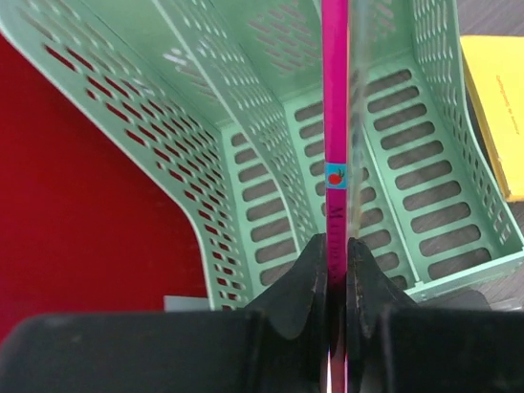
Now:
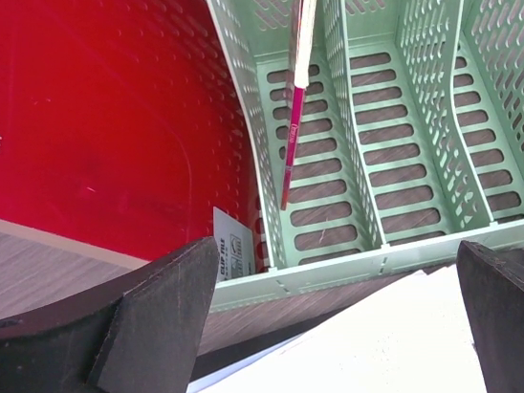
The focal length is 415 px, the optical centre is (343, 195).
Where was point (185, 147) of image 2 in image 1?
[127, 250]
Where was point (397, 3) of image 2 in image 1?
hidden
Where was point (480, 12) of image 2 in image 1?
[417, 43]
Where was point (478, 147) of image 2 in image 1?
[434, 181]
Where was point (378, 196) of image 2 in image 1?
hidden
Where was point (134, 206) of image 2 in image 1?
hidden
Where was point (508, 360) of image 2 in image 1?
on the gripper
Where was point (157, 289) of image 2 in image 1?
on the gripper
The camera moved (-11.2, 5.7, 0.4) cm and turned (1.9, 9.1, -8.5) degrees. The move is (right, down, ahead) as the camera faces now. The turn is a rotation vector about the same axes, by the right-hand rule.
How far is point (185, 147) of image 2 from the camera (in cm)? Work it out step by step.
Same point in image 1: (127, 250)
Lens distortion: small
Without the rotation = (127, 250) rotated by (-1.9, -9.1, 8.5) degrees = (26, 229)
Shift in x = 26 - 185 = -159 px
Pixels from centre = 26 - 343 = -317 px
Depth = (focal length * move right - pixels from centre * move ahead) / shift = (415 * (-11.2) - (-317) * 0.4) / (-159) = (-4648 - (-126.8)) / (-159) = -4521.2 / (-159) = 28.4 cm
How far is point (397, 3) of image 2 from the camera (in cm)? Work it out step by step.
Same point in image 1: hidden, so can't triangulate
Estimated depth: about 41.4 cm
